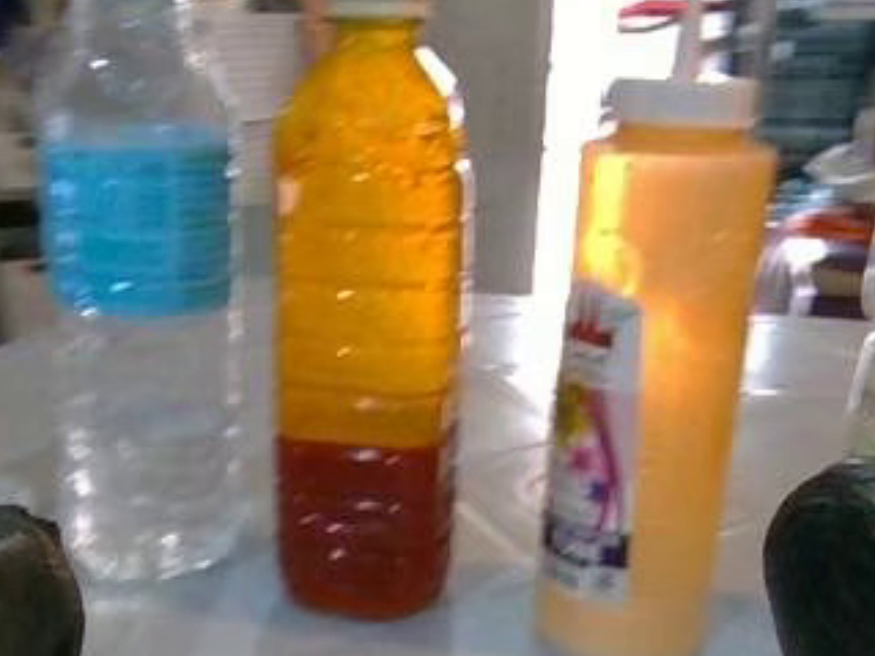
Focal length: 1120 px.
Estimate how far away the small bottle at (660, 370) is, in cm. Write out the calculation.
Real span ≈ 4.8 cm
Edges: (562, 359), (739, 380)
Span in pixels = √((739 - 562)² + (380 - 359)²) = 178 px
Distance from the camera = focal length × real span / span in pixels = 1120 × 4.8 / 178 = 30.2 cm
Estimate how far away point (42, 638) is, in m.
0.094
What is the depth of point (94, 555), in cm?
38.6
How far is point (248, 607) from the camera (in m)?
0.374
